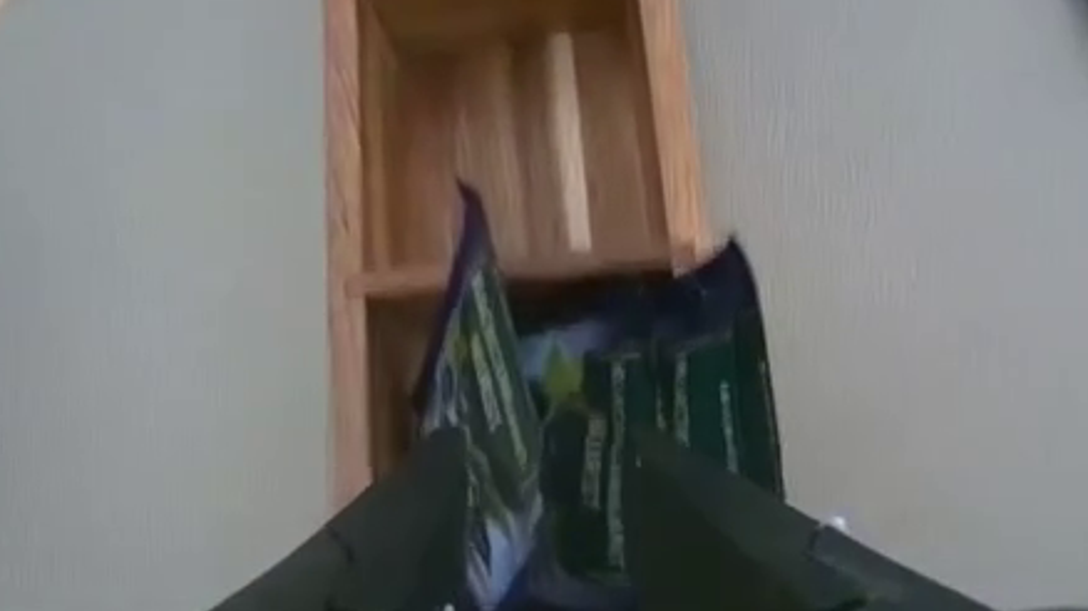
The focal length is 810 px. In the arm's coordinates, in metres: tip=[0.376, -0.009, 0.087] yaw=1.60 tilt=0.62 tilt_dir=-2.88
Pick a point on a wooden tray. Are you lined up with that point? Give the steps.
Wooden tray: at (500, 16)
Where the gripper would land if it went straight down: (581, 487)
Offset right in the picture ≈ -0.015 m
Offset up in the picture ≈ 0.114 m
Picture right, in the arm's axes = (cos(yaw), sin(yaw)) = (cos(1.60), sin(1.60)) = (-0.029, 1.000)
Picture up, in the arm's axes = (-sin(yaw), cos(yaw)) = (-1.000, -0.029)
Move = offset right × picture right + offset up × picture up = -0.015 × (-0.029, 1.000) + 0.114 × (-1.000, -0.029) = (-0.114, -0.018) m
New position = tip + move = (0.376, -0.009) + (-0.114, -0.018) = (0.262, -0.027) m
Distance to move = √((-0.114)² + (-0.018)²) = 0.115 m
Lined up (within 0.02 m)? 0.115 ≥ 0.02, so no
